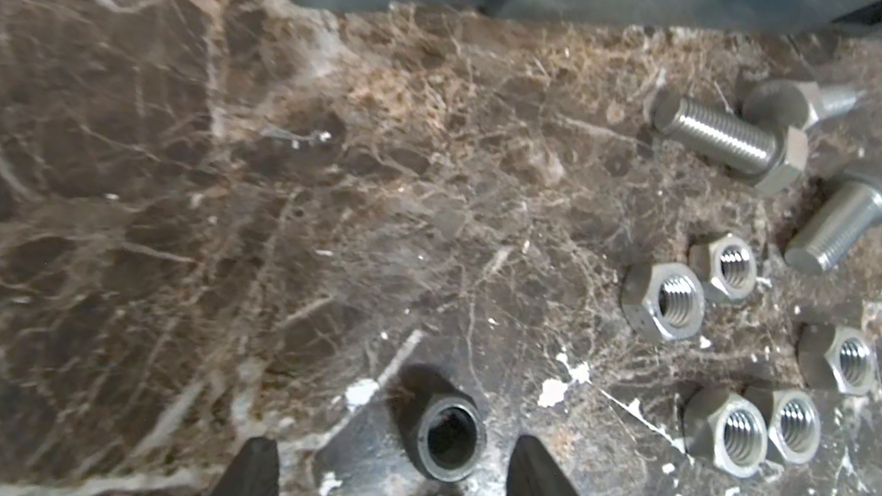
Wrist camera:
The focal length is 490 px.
At what distance from the camera does the silver screw near (873, 194) appear?
[A] 19.3 cm
[B] 9.3 cm
Answer:
[A] 19.3 cm
Give the horizontal offset in the image from the fingertips to the black nut near (442, 424).
Answer:
Right by 1.5 cm
The silver nut near (651, 285) on the left side of the tool?
[A] No
[B] Yes
Answer:
[A] No
If I wanted my jaws lined up with the silver screw near (873, 194), how far would I slide sideways?
[A] right by 19.1 cm
[B] left by 19.1 cm
Answer:
[A] right by 19.1 cm
